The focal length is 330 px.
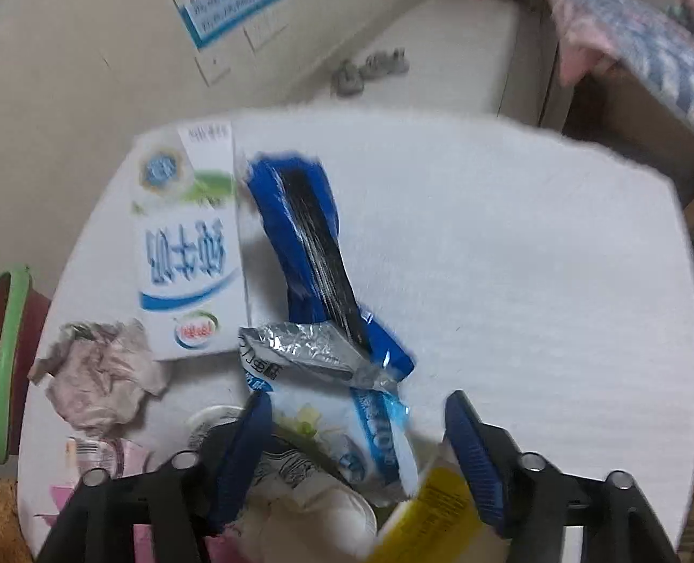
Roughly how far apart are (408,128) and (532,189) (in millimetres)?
92

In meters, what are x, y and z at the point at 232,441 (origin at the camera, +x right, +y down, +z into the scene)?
(-0.032, 0.043, 0.079)

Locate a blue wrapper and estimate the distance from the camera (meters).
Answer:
(303,233), 0.127 meters

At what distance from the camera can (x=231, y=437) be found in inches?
3.19

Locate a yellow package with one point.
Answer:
(411,559)

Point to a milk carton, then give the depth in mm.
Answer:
(191, 253), 128 mm

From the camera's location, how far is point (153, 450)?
145 millimetres

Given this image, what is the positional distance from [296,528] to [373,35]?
5.232ft

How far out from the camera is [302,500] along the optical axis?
0.276ft

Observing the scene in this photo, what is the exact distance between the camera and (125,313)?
0.189m

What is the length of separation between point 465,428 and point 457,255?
0.317ft

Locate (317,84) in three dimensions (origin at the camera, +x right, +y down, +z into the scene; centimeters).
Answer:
(-10.6, -68.2, 99.2)

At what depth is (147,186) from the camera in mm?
123

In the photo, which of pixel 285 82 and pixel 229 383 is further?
pixel 285 82

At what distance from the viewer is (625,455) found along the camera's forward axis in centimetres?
10.2

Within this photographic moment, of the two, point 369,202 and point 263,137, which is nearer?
point 369,202

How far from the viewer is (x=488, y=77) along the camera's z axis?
948mm

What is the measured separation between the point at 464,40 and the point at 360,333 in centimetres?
156.8

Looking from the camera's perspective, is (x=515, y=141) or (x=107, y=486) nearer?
(x=107, y=486)

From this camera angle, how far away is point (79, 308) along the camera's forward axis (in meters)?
0.203
